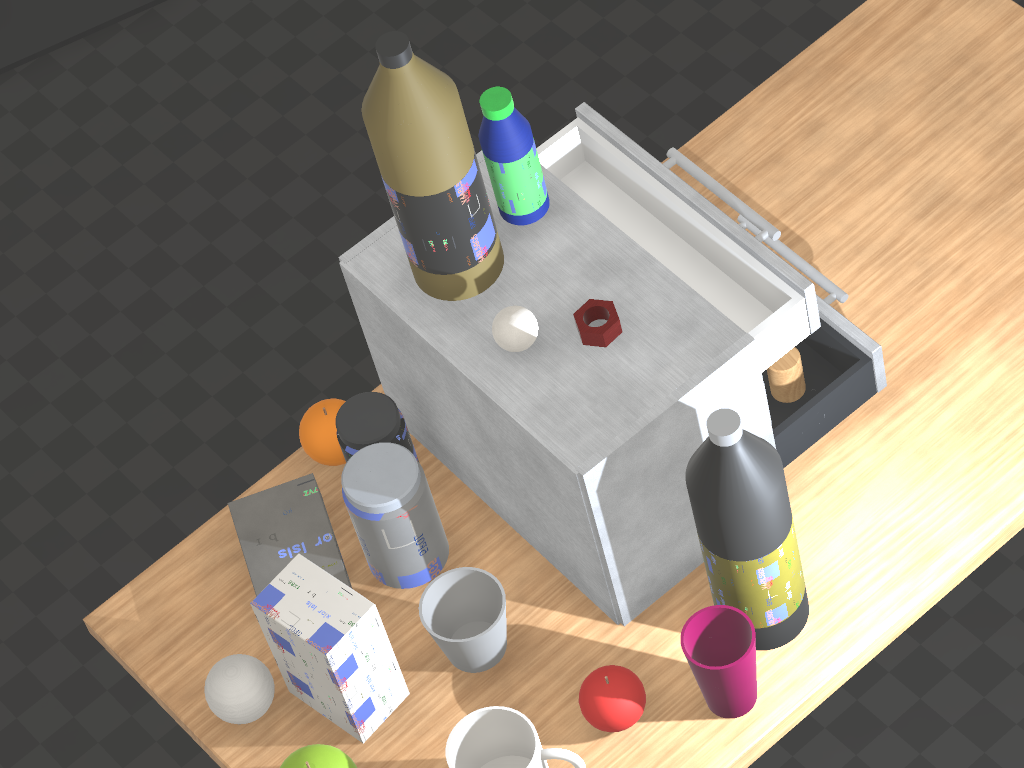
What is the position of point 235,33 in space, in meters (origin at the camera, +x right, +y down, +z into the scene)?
(-0.412, -0.522, 4.815)

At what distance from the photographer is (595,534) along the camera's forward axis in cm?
297.3

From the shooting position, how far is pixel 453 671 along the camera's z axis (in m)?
3.096

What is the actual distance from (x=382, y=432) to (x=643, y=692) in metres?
0.360

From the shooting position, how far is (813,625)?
3057mm

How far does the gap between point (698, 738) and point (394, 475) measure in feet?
1.242

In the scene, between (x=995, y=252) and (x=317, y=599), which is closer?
(x=317, y=599)

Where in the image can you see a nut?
[593, 314]

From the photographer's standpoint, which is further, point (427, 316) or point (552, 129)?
point (552, 129)

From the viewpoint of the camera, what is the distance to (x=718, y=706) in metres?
2.994

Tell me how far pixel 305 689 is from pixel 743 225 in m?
0.664

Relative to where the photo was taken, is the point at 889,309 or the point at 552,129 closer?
the point at 889,309

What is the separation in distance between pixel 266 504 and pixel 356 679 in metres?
0.274

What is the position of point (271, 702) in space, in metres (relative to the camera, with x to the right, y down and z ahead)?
(-0.229, 0.304, 3.083)

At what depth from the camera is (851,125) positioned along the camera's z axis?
3.413 m

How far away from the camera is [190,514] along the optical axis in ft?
14.116

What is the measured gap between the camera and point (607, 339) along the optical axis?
116.79 inches

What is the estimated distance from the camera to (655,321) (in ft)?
9.777

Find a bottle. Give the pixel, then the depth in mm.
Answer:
(431, 174), 2890 mm
